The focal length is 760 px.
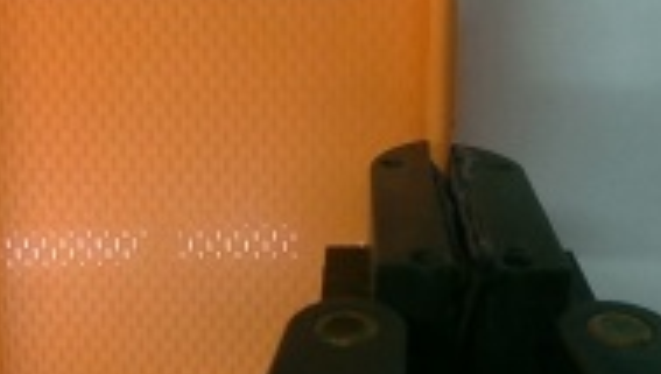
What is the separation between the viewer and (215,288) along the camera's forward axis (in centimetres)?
9.7

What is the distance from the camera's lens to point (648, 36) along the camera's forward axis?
11.1cm

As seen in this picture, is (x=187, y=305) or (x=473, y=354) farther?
(x=187, y=305)

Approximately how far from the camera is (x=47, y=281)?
0.326ft

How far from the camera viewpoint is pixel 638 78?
11.2cm

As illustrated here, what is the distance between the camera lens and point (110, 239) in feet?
0.32

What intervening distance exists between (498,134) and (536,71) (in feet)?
0.04

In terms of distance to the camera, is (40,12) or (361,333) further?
(40,12)

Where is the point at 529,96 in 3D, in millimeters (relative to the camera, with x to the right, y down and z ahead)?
(31, -14, 117)

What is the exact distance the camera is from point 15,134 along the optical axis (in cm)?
9.7

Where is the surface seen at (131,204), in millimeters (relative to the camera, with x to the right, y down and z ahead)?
(-25, 2, 97)

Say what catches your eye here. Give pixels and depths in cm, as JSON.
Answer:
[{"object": "case", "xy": [162, 176], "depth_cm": 9.6}]

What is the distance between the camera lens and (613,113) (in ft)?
0.37

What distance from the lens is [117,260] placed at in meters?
0.10

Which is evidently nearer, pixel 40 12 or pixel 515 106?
pixel 40 12

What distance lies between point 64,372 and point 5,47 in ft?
0.14

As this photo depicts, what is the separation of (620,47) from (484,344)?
0.06 meters
